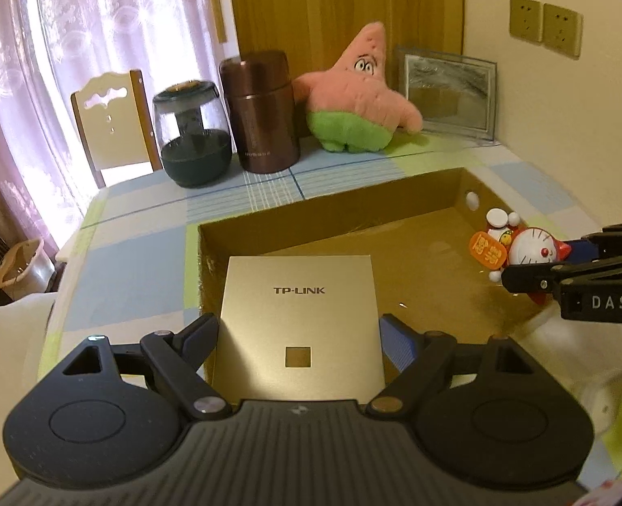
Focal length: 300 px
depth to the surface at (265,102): 42 centimetres
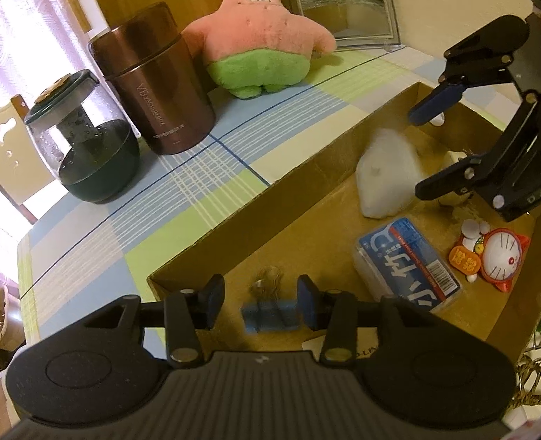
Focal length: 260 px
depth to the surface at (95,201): 30 centimetres
